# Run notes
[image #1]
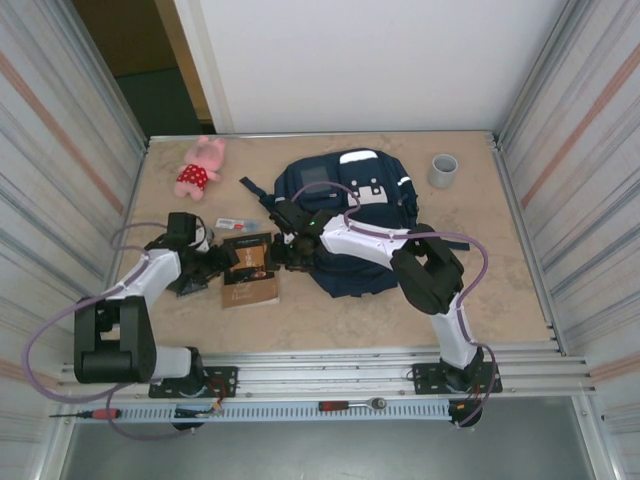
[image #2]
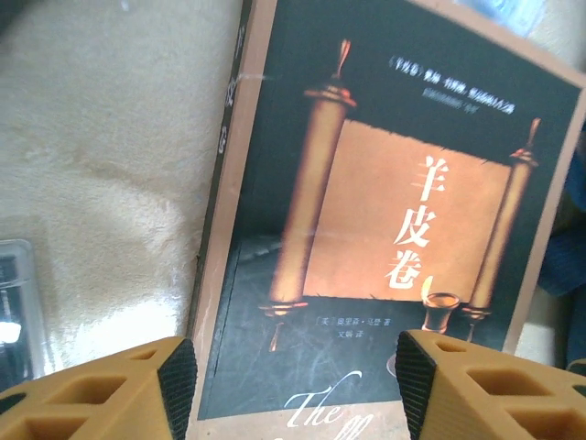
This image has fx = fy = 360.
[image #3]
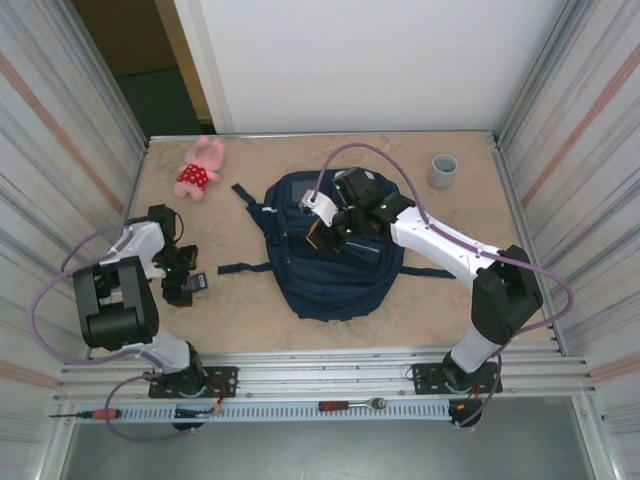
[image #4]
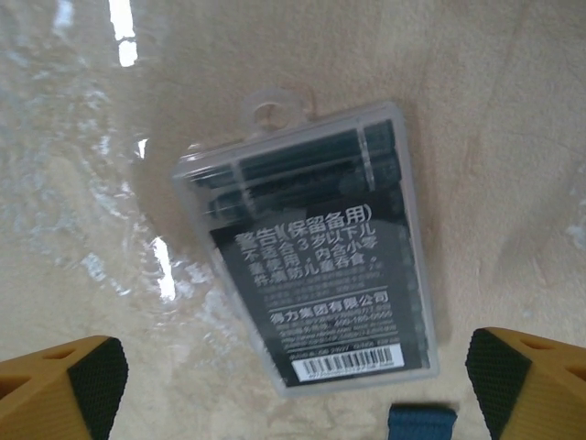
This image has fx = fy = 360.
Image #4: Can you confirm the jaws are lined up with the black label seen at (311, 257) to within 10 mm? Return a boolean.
false

